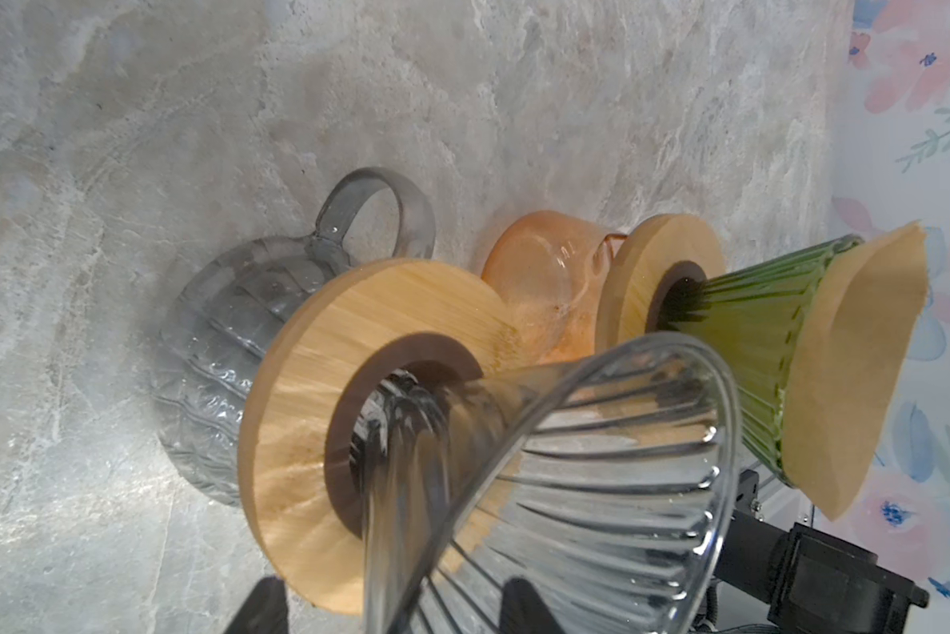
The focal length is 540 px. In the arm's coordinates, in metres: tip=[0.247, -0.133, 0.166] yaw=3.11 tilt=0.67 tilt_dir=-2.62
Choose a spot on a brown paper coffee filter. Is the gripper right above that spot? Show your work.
Brown paper coffee filter: at (867, 371)
Going straight down, the gripper lands at: (278, 486)
Gap right in the picture ≈ 0.235 m
Gap up in the picture ≈ 0.005 m
Picture right, in the arm's axes = (cos(yaw), sin(yaw)) = (cos(3.11), sin(3.11)) = (-1.000, 0.032)
Picture up, in the arm's axes = (-sin(yaw), cos(yaw)) = (-0.032, -1.000)
Move = gap right × picture right + gap up × picture up = 0.235 × (-1.000, 0.032) + 0.005 × (-0.032, -1.000) = (-0.235, 0.003) m
Goal = tip + move = (0.247, -0.133) + (-0.235, 0.003) = (0.012, -0.130) m
Length of the move = √((-0.235)² + 0.003²) = 0.235 m
Lined up (within 0.02 m)? 0.235 ≥ 0.02, so no
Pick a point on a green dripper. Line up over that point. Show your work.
Green dripper: at (751, 344)
Going straight down, the gripper lands at: (278, 486)
Gap right in the picture ≈ 0.170 m
Gap up in the picture ≈ 0.020 m
Picture right, in the arm's axes = (cos(yaw), sin(yaw)) = (cos(3.11), sin(3.11)) = (-1.000, 0.032)
Picture up, in the arm's axes = (-sin(yaw), cos(yaw)) = (-0.032, -1.000)
Move = gap right × picture right + gap up × picture up = 0.170 × (-1.000, 0.032) + 0.020 × (-0.032, -1.000) = (-0.171, -0.015) m
Goal = tip + move = (0.247, -0.133) + (-0.171, -0.015) = (0.076, -0.148) m
Length of the move = √((-0.171)² + (-0.015)²) = 0.172 m
Lined up before moving (within 0.02 m)? 0.172 ≥ 0.02, so no
